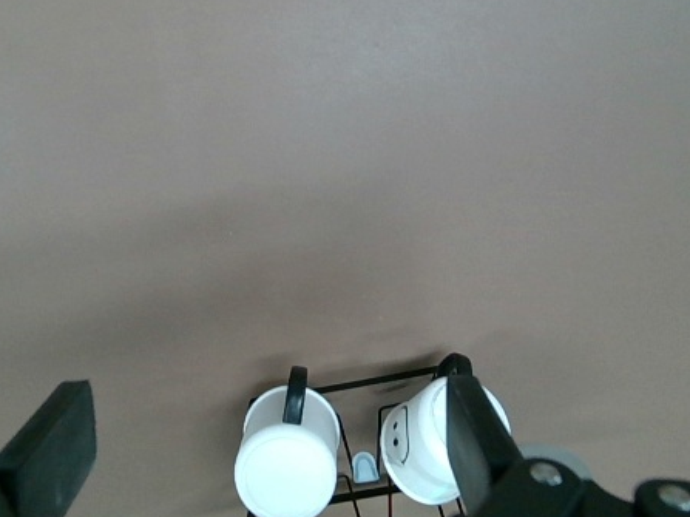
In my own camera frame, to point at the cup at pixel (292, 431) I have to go down.
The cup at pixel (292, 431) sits 51 cm from the camera.
